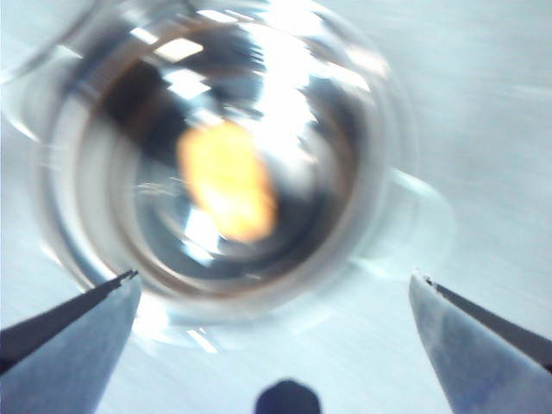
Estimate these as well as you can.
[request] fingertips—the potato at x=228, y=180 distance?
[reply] ~15.0 cm.
